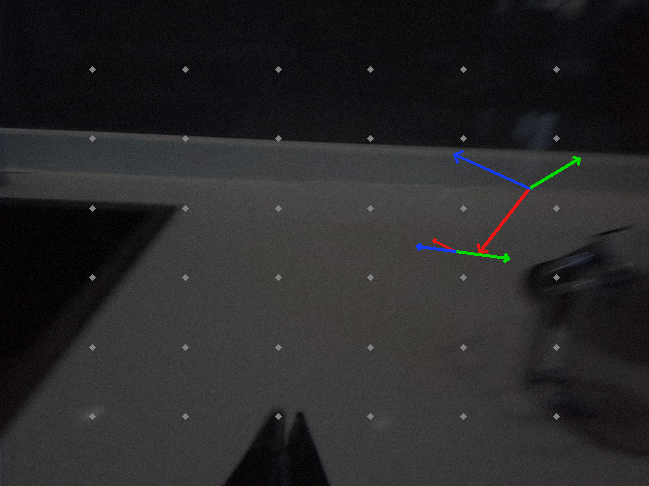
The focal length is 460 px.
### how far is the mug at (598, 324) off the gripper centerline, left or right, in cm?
Right 14.5 cm

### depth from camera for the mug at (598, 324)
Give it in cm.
23.8 cm

